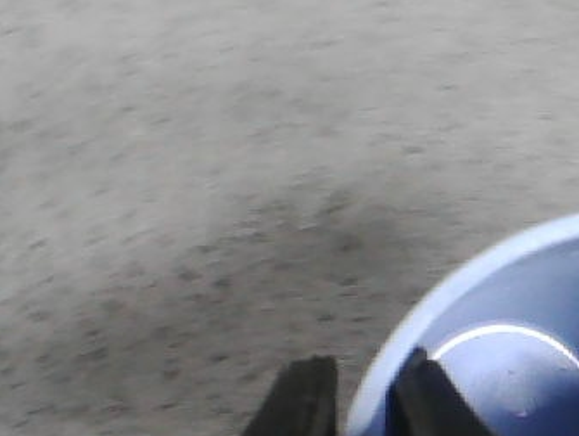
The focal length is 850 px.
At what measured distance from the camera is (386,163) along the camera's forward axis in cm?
26.6

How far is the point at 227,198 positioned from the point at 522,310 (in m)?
0.108

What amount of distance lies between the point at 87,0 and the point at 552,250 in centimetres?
18.6

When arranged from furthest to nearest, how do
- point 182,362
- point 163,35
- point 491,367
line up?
point 163,35, point 182,362, point 491,367

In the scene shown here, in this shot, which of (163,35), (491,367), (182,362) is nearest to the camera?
(491,367)

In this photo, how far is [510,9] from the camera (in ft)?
0.935

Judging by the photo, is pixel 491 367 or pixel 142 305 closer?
pixel 491 367

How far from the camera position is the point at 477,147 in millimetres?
272

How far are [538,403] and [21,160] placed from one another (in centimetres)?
15.9

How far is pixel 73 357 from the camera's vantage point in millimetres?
241

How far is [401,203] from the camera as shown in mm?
264

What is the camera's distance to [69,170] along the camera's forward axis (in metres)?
0.253

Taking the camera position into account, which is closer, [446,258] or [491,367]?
[491,367]

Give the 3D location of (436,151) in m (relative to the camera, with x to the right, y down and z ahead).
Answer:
(0.047, -0.021, 0.270)

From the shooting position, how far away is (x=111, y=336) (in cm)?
24.4

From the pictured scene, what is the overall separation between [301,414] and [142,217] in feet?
0.519

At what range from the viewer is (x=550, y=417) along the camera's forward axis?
0.184 meters

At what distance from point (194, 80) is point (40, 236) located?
0.065 meters

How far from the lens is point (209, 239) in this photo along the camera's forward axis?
0.832 feet

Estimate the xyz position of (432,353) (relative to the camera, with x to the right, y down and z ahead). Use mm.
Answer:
(32, 30, 187)

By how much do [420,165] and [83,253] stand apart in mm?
106

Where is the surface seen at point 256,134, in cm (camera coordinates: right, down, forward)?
(-1.0, -2.6, 26.3)

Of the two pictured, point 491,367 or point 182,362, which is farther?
point 182,362
